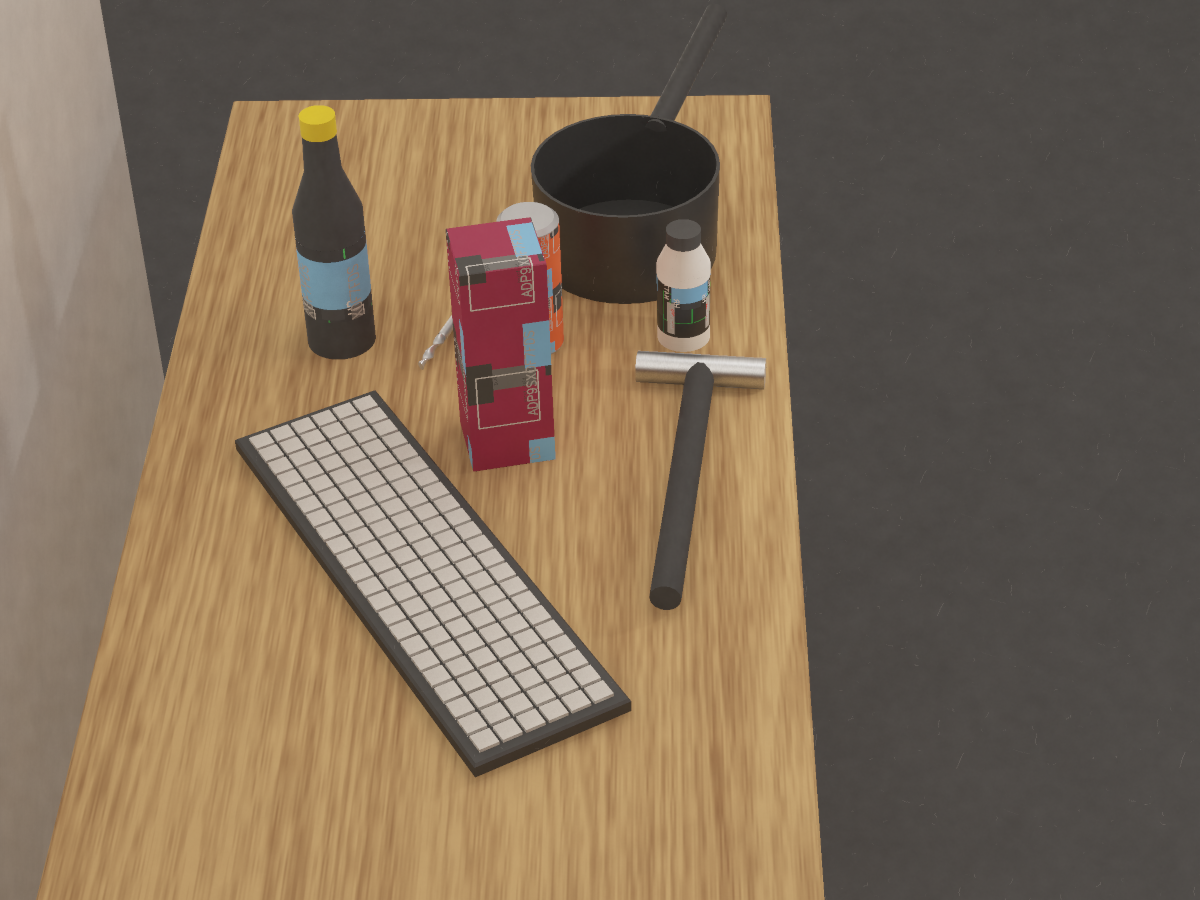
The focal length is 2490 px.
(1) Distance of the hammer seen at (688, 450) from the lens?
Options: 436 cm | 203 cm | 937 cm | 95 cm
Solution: 203 cm
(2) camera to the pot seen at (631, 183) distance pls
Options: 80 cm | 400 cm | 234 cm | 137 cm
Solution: 234 cm
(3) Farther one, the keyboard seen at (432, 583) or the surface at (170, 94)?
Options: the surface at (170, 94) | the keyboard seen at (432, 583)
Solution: the surface at (170, 94)
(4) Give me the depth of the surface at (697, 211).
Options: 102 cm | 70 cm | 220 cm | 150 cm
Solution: 220 cm
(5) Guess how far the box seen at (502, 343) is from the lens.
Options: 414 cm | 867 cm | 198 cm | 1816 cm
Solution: 198 cm
